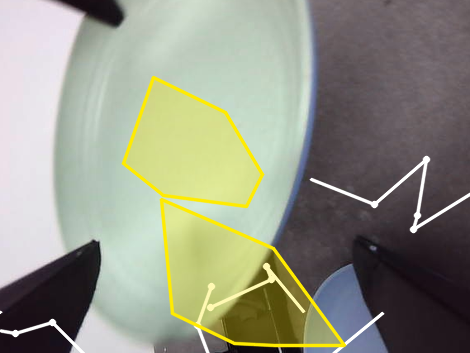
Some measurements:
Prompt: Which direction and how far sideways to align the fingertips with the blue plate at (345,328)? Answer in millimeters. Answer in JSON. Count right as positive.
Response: {"right_mm": 109}

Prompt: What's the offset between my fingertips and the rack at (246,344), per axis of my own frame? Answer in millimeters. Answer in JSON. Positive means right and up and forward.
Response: {"right_mm": 22, "up_mm": -268, "forward_mm": 228}

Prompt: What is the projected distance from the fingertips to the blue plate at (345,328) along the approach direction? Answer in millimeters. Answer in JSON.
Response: {"estimate_mm": 163}

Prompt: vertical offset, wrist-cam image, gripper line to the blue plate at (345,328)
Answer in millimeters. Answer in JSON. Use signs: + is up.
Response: {"up_mm": -184}

